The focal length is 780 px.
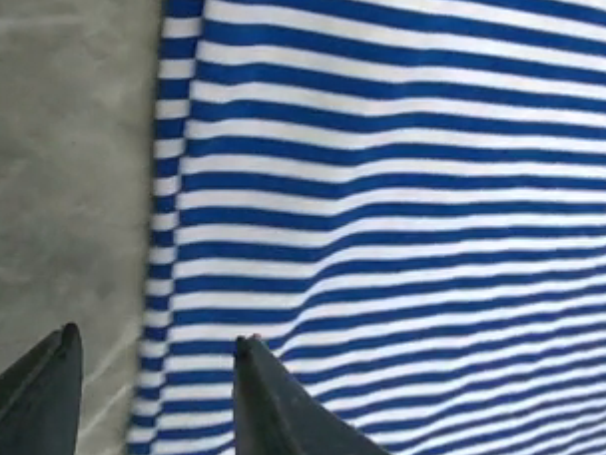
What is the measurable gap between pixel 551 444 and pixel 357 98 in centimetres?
24.0

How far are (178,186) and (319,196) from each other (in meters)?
0.05

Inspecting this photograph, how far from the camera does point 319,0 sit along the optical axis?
0.670 ft

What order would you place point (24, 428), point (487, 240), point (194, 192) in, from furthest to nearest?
point (487, 240)
point (194, 192)
point (24, 428)

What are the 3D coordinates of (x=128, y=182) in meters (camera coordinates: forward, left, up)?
(0.190, 0.043, 0.011)

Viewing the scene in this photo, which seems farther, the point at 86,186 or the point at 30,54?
the point at 86,186

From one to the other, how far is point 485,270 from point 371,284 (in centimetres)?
5.7

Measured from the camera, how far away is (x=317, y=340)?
255 millimetres

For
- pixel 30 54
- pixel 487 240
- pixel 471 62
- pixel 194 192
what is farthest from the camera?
pixel 487 240

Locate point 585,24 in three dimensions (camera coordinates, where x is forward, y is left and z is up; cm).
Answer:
(27.8, -9.2, 6.7)

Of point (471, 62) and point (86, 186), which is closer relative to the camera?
point (86, 186)

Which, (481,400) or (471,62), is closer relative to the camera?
(471,62)

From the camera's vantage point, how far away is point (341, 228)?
0.794ft

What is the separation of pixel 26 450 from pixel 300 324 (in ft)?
0.51

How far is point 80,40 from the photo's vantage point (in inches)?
6.64

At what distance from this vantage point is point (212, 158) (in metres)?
0.20

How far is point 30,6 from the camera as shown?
0.522 feet

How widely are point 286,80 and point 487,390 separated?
0.602 feet

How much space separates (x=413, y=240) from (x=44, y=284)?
0.13 metres

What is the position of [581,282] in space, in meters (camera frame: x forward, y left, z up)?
(0.345, -0.115, -0.023)

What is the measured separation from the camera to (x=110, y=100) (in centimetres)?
17.9

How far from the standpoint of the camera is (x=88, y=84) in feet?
0.57

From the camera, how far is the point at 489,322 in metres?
0.31
